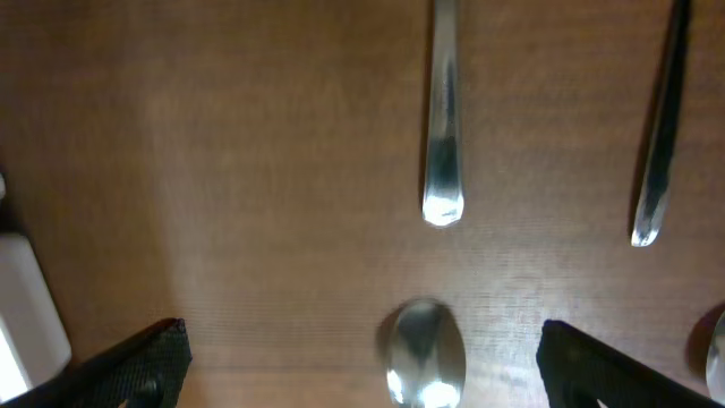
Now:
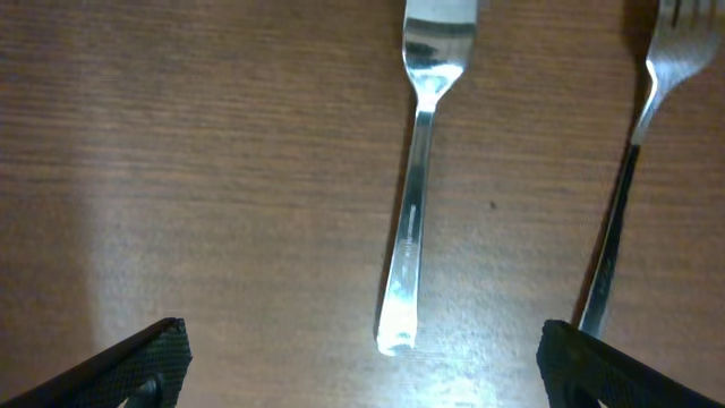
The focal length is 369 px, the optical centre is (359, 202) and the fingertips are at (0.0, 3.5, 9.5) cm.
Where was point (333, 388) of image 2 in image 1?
[384, 270]
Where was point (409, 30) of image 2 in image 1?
out of view
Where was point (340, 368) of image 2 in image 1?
[389, 249]
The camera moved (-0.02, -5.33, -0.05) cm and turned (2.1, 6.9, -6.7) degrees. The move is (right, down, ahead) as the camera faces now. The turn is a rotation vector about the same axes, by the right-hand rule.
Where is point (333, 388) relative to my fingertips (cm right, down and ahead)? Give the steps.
In image 1: (384, 270)
Lens distortion: small
With the camera's turn undone = (384, 270) rotated by (-2.1, -6.9, 6.7) degrees = (331, 284)
Disparity in y = 284 - 388 = -104 px
Pixels from centre = 284 - 202 = 82 px
Depth = (focal length * move down - pixels from centre * move ahead) / disparity = (369 * (-5.33) - 82 * (-0.05)) / (-104) = (-1966.77 - (-4.1)) / (-104) = -1962.67 / (-104) = 18.9 cm
Right of the camera = (x - centre x) * depth / focal length = (333 - 359) * 18.9 / 369 = -1.3 cm
Down from the camera = (y - centre y) * depth / focal length = (388 - 202) * 18.9 / 369 = 9.5 cm
From the fingertips = (right, down, depth) - fingertips = (-1.3, 9.5, 18.9) - (0.0, 3.5, 9.5) = (-1.3, 6.0, 9.4) cm
Between the fingers? no
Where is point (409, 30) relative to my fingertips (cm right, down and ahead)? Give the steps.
In image 1: out of view, so can't triangulate
Depth by eye: about 13.9 cm
Right of the camera = (x - centre x) * depth / focal length = (409 - 359) * 13.9 / 369 = 1.9 cm
Down from the camera = (y - centre y) * depth / focal length = (30 - 202) * 13.9 / 369 = -6.5 cm
From the fingertips = (right, down, depth) - fingertips = (1.9, -6.5, 13.9) - (0.0, 3.5, 9.5) = (1.9, -10.0, 4.4) cm
Between the fingers? no
